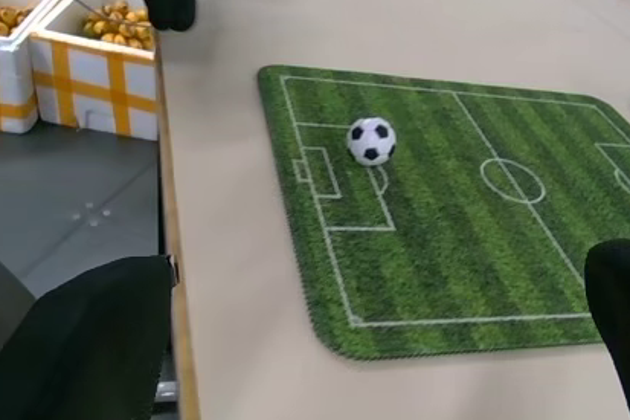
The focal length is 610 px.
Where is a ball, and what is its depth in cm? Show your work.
Location: (371, 138)
Edges: (347, 142), (395, 142)
Size in pixels = 395 - 347 = 48 px
True size ~ 2.2 cm
Distance = focal length * true size / size in pixels = 610 * 2.2 / 48 = 28.0 cm
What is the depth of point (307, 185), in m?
0.258
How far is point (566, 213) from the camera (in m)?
0.285
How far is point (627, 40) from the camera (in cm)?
52.6
